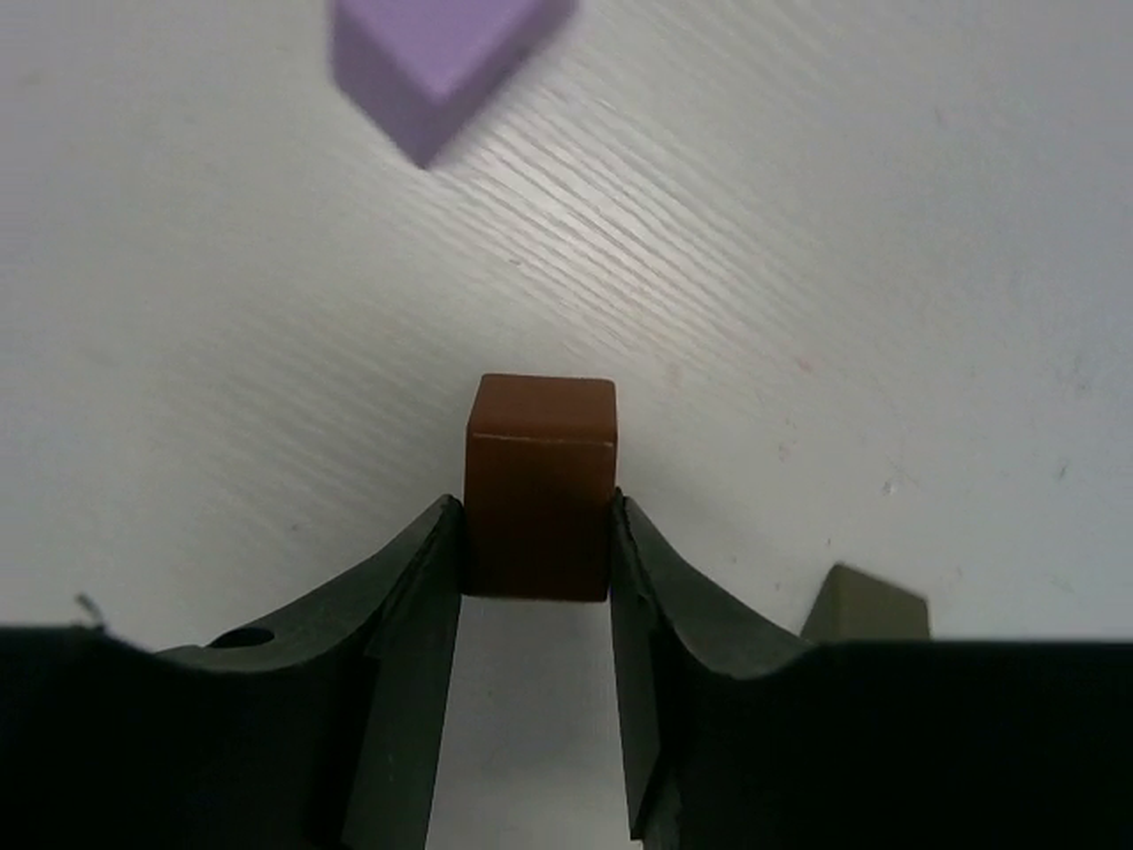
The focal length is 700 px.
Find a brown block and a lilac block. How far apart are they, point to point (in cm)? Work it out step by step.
Brown block: pixel (540, 461), depth ≈ 13.7 cm
Lilac block: pixel (418, 62), depth ≈ 13.5 cm
Offset across the image ≈ 8.2 cm
Depth offset = 13.7 − 13.5 = 0.2 cm
Total distance = √(offset across the image² + depth offset²) = √(8.2² + 0.2²) = 8.2 cm
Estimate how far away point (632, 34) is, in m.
0.160
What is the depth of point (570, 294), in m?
0.167
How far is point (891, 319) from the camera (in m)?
0.173
